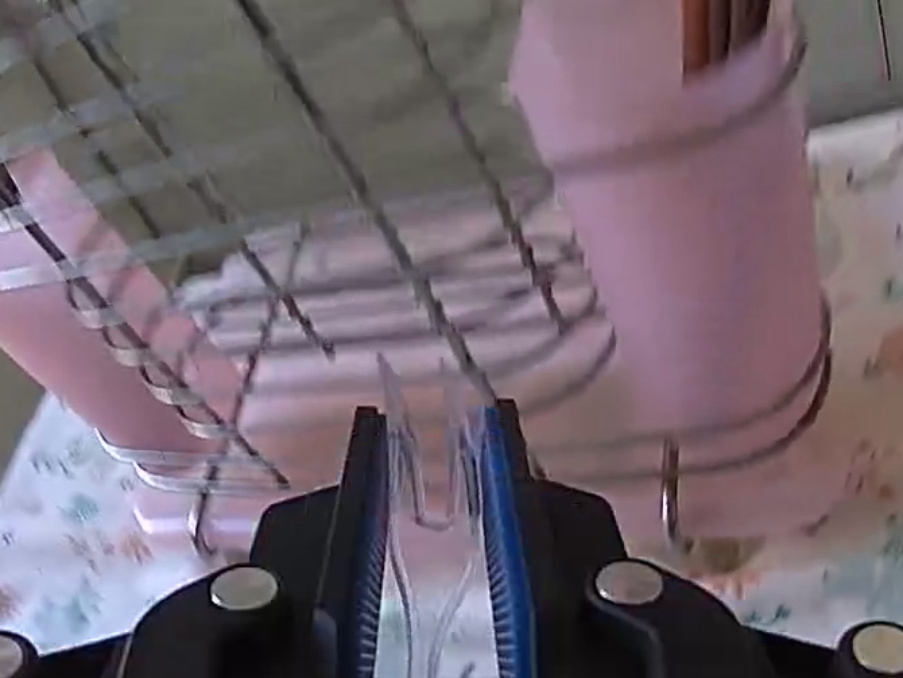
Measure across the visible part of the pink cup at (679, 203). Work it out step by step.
Physical size ≈ 4.9 cm
Opposite edges: (580, 239), (805, 158)
Size in pixels = √((805 - 580)² + (239 - 158)²) = 239 px
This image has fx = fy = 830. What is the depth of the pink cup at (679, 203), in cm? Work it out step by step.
Distance = focal length · physical size / size in pixels = 830 · 4.9 / 239 = 17.0 cm
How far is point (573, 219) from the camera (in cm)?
17.4
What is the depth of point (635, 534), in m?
0.222
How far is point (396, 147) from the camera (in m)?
1.137
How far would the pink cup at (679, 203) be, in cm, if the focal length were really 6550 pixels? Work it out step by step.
Distance = focal length · physical size / size in pixels = 6550 · 4.9 / 239 = 134.3 cm
